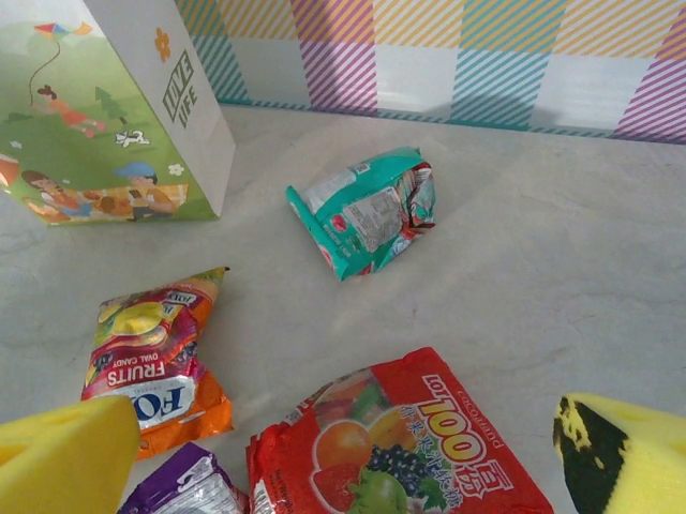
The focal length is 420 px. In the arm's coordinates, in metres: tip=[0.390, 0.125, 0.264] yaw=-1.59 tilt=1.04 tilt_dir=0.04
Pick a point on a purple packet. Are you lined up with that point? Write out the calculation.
Purple packet: pixel (189, 484)
Where the gripper would land if lowered straight down: (372, 486)
Error right in the image ~ -0.123 m
Error up in the image ~ 0.005 m
Image right, in the arm's axes = (cos(yaw), sin(yaw)) = (cos(-1.59), sin(-1.59)) = (-0.019, -1.000)
Image up, in the arm's axes = (-sin(yaw), cos(yaw)) = (1.000, -0.019)
Move = error right * image right + error up * image up = -0.123 * (-0.019, -1.000) + 0.005 * (1.000, -0.019) = (0.007, 0.123) m
Goal = tip + move = (0.390, 0.125) + (0.007, 0.123) = (0.397, 0.248) m
Distance to move = sqrt(0.007**2 + 0.123**2) = 0.123 m
Lined up (within 0.02 m)? 0.123 >= 0.02, so no
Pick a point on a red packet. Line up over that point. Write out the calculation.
Red packet: pixel (391, 439)
Where the gripper would land if lowered straight down: (372, 486)
Error right in the image ~ 0.012 m
Error up in the image ~ 0.027 m
Image right, in the arm's axes = (cos(yaw), sin(yaw)) = (cos(-1.59), sin(-1.59)) = (-0.019, -1.000)
Image up, in the arm's axes = (-sin(yaw), cos(yaw)) = (1.000, -0.019)
Move = error right * image right + error up * image up = 0.012 * (-0.019, -1.000) + 0.027 * (1.000, -0.019) = (0.027, -0.013) m
Goal = tip + move = (0.390, 0.125) + (0.027, -0.013) = (0.417, 0.112) m
Distance to move = sqrt(0.027**2 + (-0.013)**2) = 0.030 m
Lined up before moving (within 0.02 m)? 0.030 >= 0.02, so no
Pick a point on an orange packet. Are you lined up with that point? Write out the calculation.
Orange packet: pixel (144, 358)
Where the gripper would land if lowered straight down: (372, 486)
Error right in the image ~ -0.180 m
Error up in the image ~ 0.096 m
Image right, in the arm's axes = (cos(yaw), sin(yaw)) = (cos(-1.59), sin(-1.59)) = (-0.019, -1.000)
Image up, in the arm's axes = (-sin(yaw), cos(yaw)) = (1.000, -0.019)
Move = error right * image right + error up * image up = -0.180 * (-0.019, -1.000) + 0.096 * (1.000, -0.019) = (0.099, 0.178) m
Goal = tip + move = (0.390, 0.125) + (0.099, 0.178) = (0.489, 0.303) m
Distance to move = sqrt(0.099**2 + 0.178**2) = 0.204 m
Lined up (within 0.02 m)? 0.204 >= 0.02, so no
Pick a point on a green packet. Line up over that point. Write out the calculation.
Green packet: pixel (362, 214)
Where the gripper would land if lowered straight down: (372, 486)
Error right in the image ~ 0.000 m
Error up in the image ~ 0.220 m
Image right, in the arm's axes = (cos(yaw), sin(yaw)) = (cos(-1.59), sin(-1.59)) = (-0.019, -1.000)
Image up, in the arm's axes = (-sin(yaw), cos(yaw)) = (1.000, -0.019)
Move = error right * image right + error up * image up = 0.000 * (-0.019, -1.000) + 0.220 * (1.000, -0.019) = (0.220, -0.004) m
Goal = tip + move = (0.390, 0.125) + (0.220, -0.004) = (0.610, 0.121) m
Distance to move = sqrt(0.220**2 + (-0.004)**2) = 0.220 m
Lined up before moving (within 0.02 m)? 0.220 >= 0.02, so no
